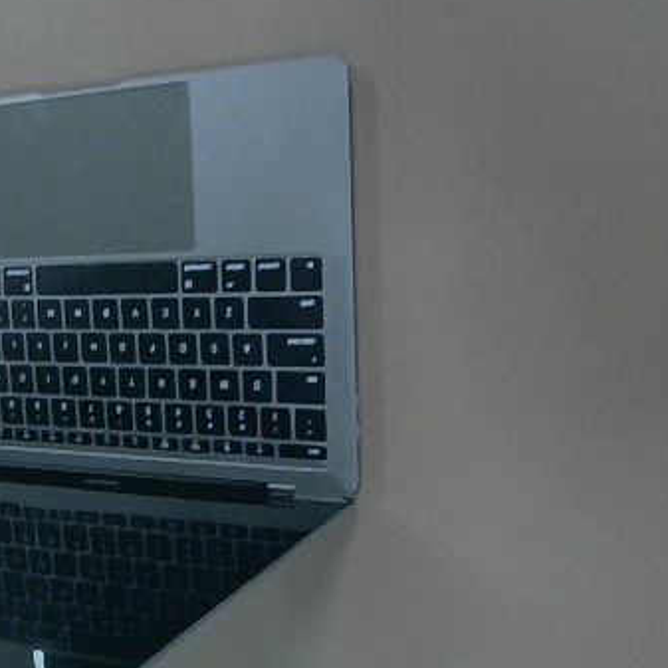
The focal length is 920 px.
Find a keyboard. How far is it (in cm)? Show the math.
Pixel: (177, 357)
Edge pixels: (116, 264), (116, 448)
Size in pixels = 448 - 264 = 184 px
True size ≈ 10.0 cm
Distance = focal length × true size / size in pixels = 920 × 10.0 / 184 = 50.0 cm
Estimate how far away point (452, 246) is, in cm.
41.8
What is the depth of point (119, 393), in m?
0.496
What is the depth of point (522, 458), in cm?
41.7
